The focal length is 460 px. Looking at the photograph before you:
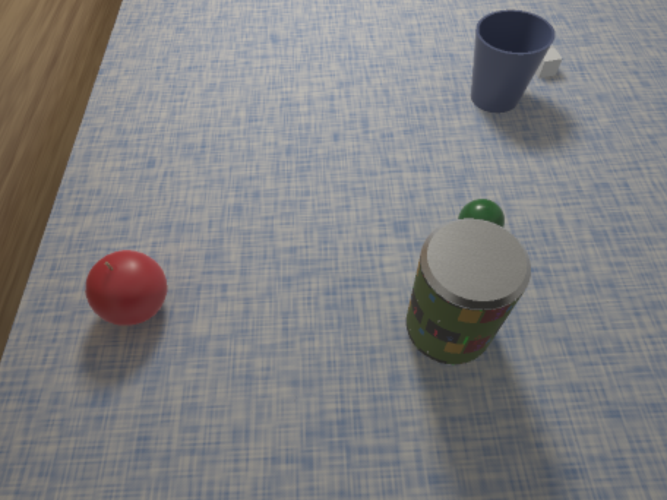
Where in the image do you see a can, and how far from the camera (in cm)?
(465,288), 30.2 cm

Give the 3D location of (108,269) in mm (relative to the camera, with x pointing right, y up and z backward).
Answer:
(-186, -17, -379)

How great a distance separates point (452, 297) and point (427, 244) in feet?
0.141

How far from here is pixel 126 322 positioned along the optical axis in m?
0.388

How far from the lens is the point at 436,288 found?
307 millimetres

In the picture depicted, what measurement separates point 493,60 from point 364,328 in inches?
12.43

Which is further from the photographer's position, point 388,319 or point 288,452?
point 388,319

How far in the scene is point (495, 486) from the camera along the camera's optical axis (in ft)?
1.092

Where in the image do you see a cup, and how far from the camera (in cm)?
(506, 69), 50.2 cm

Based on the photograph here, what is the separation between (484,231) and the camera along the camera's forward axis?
1.074 feet

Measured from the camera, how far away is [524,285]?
1.000ft

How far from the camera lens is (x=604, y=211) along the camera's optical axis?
1.546 ft

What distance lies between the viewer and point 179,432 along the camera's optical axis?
362 mm

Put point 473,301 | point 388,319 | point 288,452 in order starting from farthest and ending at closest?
point 388,319, point 288,452, point 473,301

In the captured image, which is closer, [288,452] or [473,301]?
[473,301]

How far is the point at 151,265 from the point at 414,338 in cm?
23.3

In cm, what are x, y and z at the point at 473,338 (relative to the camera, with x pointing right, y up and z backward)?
(10.2, -6.5, -33.7)

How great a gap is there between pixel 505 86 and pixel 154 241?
41.2cm

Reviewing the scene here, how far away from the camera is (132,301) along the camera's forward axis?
0.377 meters
